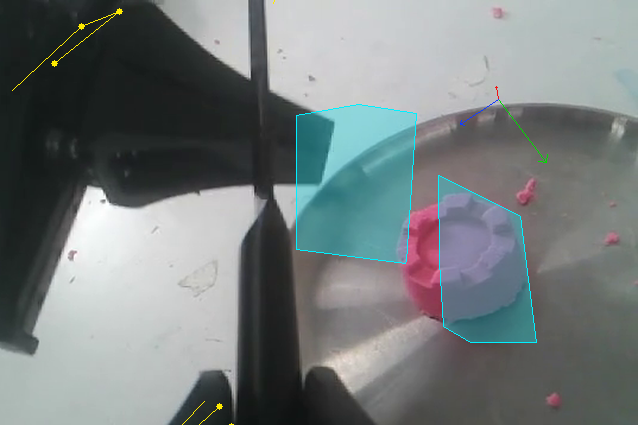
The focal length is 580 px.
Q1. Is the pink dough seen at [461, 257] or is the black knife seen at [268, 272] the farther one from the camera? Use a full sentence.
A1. Looking at the pink dough seen at [461, 257] and the black knife seen at [268, 272], the one further back is the pink dough.

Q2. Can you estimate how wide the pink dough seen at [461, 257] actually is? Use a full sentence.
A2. The pink dough seen at [461, 257] is roughly 6.3 centimetres across.

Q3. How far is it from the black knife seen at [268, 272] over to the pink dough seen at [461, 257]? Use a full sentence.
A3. The distance of the black knife seen at [268, 272] from the pink dough seen at [461, 257] is about 23.6 centimetres.

